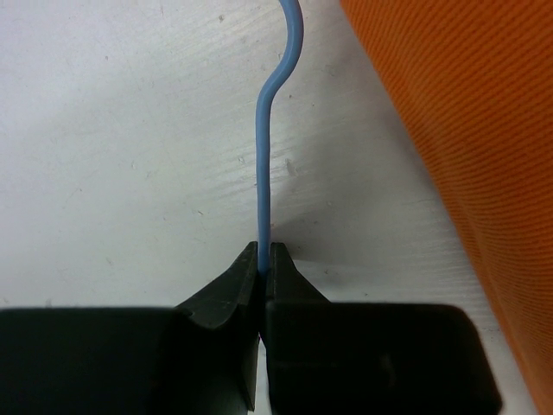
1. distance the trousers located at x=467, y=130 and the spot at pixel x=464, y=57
1.8 centimetres
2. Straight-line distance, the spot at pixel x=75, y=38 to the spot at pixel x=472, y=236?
16.0 centimetres
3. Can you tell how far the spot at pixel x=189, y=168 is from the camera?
13.9 centimetres
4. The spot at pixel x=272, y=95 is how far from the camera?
10.8 centimetres
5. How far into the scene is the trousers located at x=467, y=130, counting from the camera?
8.4 centimetres
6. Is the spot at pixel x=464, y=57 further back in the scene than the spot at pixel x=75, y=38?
nope
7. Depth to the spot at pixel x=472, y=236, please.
11.4 centimetres
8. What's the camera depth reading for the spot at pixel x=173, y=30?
11.4 centimetres
